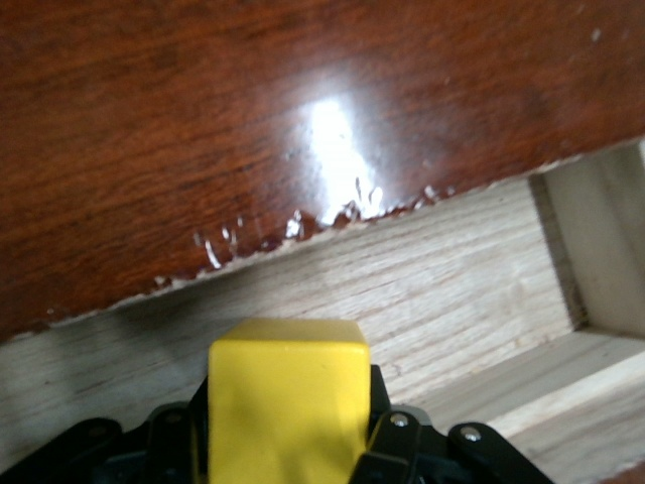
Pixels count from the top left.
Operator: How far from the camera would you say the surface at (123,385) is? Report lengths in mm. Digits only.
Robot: 159
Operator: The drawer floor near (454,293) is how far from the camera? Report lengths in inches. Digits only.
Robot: 7
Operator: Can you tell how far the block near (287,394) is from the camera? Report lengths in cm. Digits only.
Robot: 12
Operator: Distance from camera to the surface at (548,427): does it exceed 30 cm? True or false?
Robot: False.
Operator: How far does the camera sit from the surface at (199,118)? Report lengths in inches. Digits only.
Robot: 3
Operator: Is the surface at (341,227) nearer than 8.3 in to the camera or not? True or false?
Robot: True.
